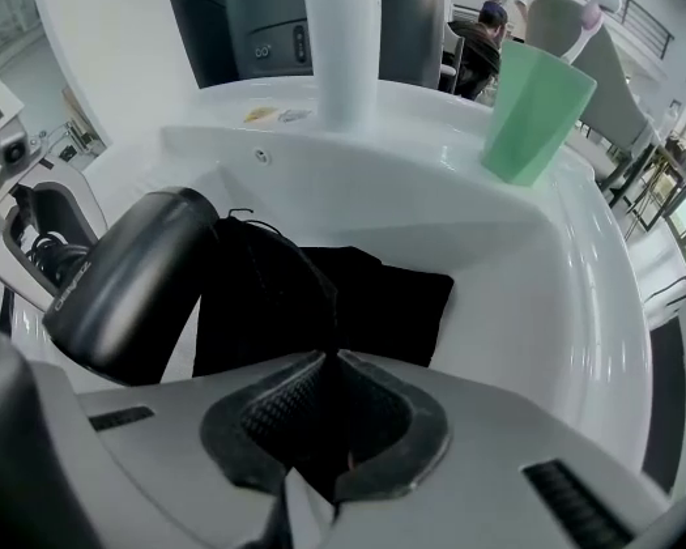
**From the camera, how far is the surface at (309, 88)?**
0.176 m

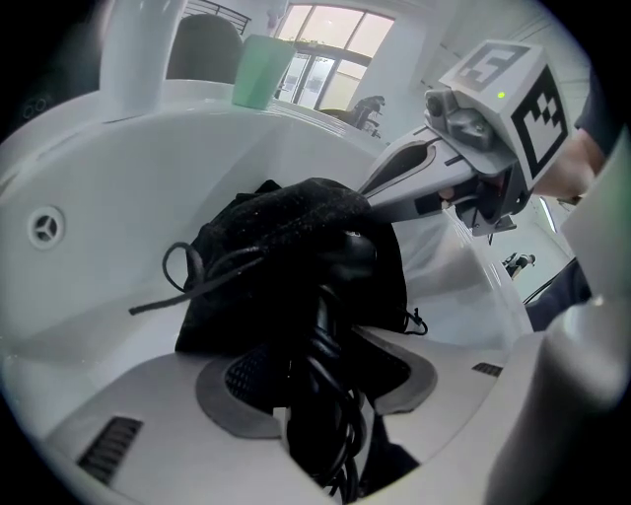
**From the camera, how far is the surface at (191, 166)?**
0.103 m

